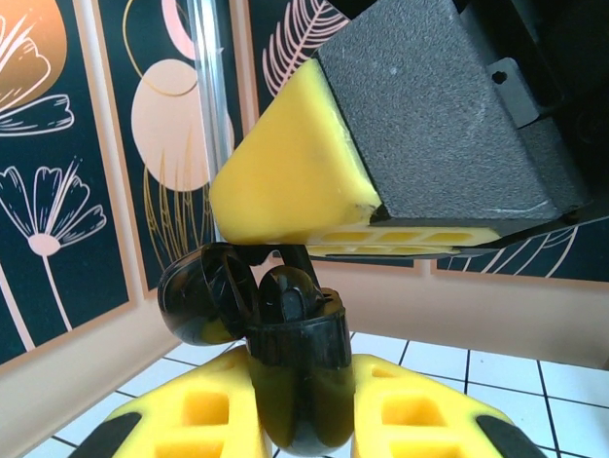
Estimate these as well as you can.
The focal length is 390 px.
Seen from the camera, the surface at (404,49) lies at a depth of 7 cm.
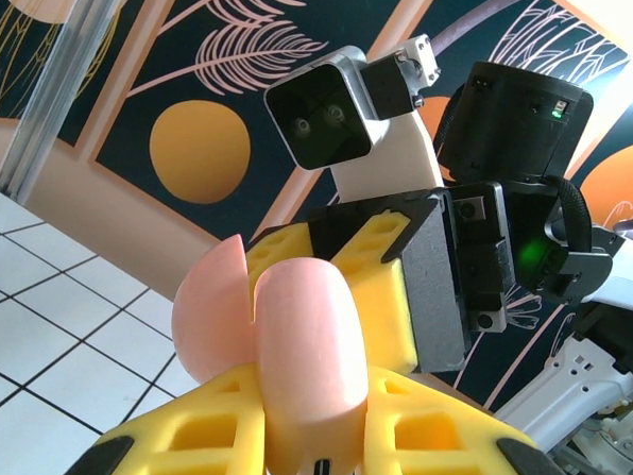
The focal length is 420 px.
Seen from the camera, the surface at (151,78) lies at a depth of 70 cm.
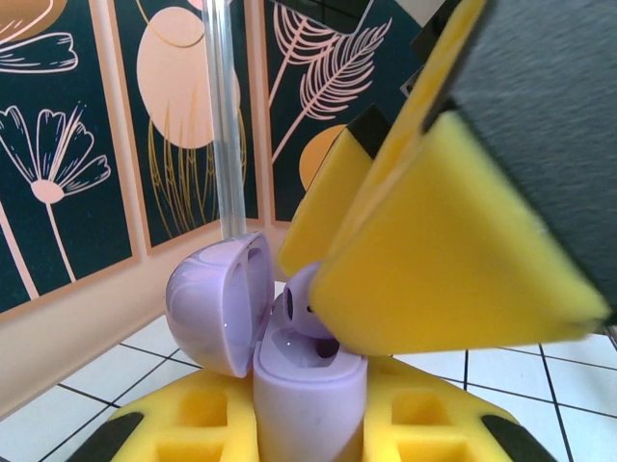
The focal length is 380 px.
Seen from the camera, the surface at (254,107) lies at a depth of 79 cm.
